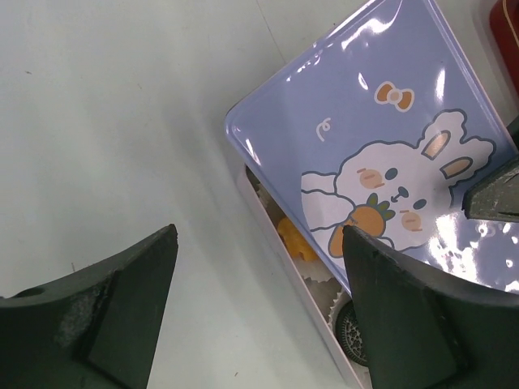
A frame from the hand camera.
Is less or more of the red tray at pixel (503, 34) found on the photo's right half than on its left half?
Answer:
More.
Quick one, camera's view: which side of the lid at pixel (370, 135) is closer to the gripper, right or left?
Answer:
Left.
